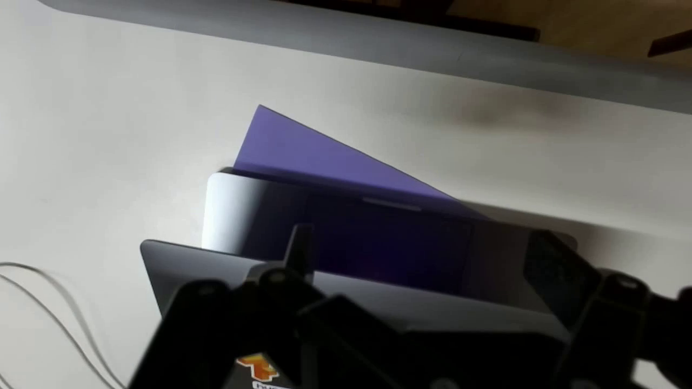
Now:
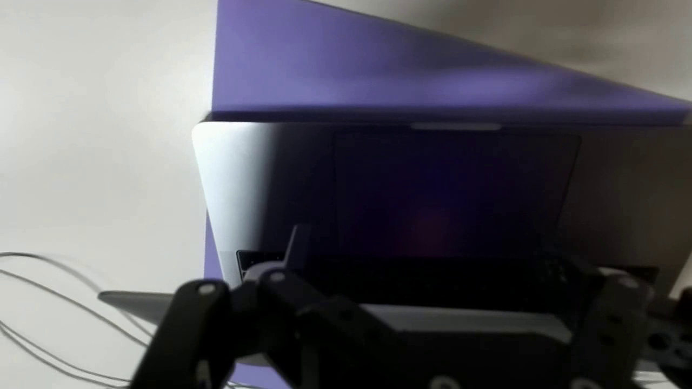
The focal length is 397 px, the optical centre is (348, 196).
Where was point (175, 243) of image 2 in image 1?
hidden
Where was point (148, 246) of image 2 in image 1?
[138, 278]
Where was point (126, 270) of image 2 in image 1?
[110, 297]
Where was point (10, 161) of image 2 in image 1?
[58, 190]
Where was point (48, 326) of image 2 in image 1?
[13, 340]
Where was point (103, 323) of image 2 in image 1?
[66, 346]
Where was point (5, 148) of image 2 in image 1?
[60, 180]
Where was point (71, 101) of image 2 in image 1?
[127, 157]
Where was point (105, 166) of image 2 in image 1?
[131, 208]
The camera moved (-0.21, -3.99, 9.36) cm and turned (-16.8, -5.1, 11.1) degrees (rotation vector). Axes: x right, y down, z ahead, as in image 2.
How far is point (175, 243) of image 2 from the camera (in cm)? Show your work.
In image 1: hidden, so can't triangulate
Depth ~ 29.3 cm
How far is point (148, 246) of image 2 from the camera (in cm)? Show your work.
In image 1: (138, 278)
Lens distortion: small
With the camera's turn undone = (138, 278) rotated by (16.8, 5.1, -11.1) degrees = (194, 193)
Shift in y = 193 - 246 = -53 px
Pixels from centre = 193 - 196 = -3 px
Depth = (focal length * move down - pixels from centre * move ahead) / shift = (397 * (-3.99) - (-3) * 9.36) / (-53) = (-1584.03 - (-28.08)) / (-53) = -1555.95 / (-53) = 29.4 cm
